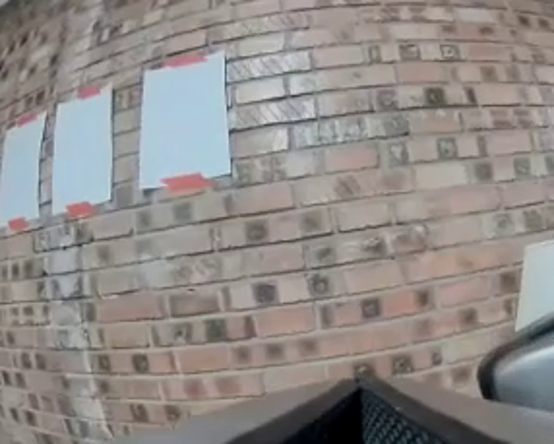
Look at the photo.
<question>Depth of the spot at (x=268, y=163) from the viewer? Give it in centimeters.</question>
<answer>59.3 centimeters</answer>
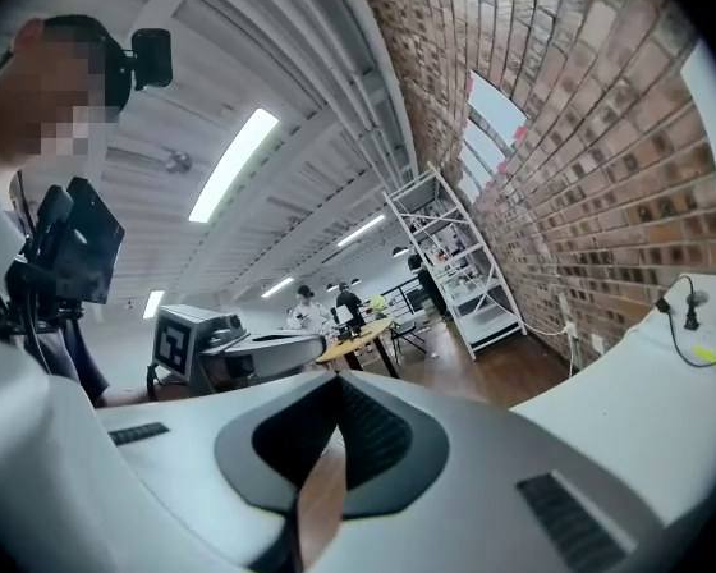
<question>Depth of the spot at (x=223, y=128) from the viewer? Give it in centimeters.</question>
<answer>114.8 centimeters</answer>
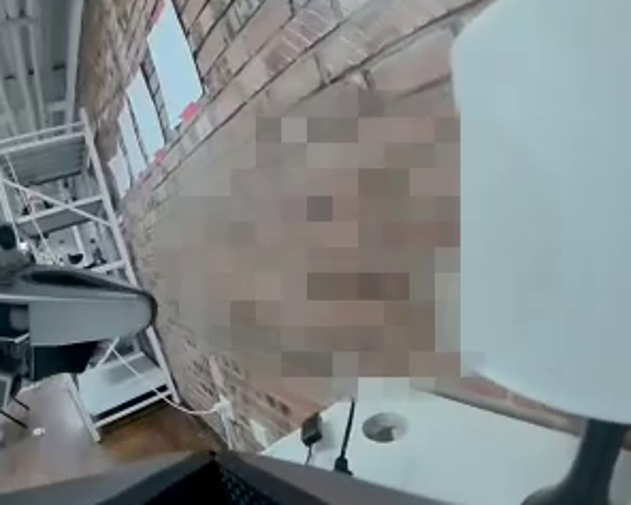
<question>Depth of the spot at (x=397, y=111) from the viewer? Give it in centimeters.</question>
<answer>37.6 centimeters</answer>
